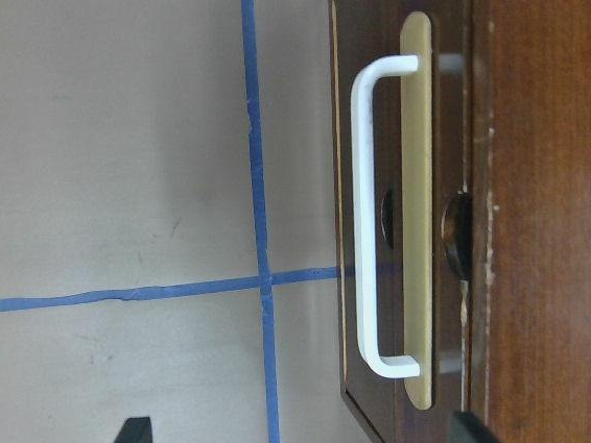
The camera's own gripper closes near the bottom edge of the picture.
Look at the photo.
Prompt: how far left right up down to get on the pale handle near (365, 223)
Measure in cm. Format: JSON Use signs: + is right and up.
Response: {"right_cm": 4.4, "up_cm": 6.1}

Prompt: how much further forward from the jaw tips to the pale handle near (365, 223)
Measure in cm. Format: JSON
Response: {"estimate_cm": 10.7}

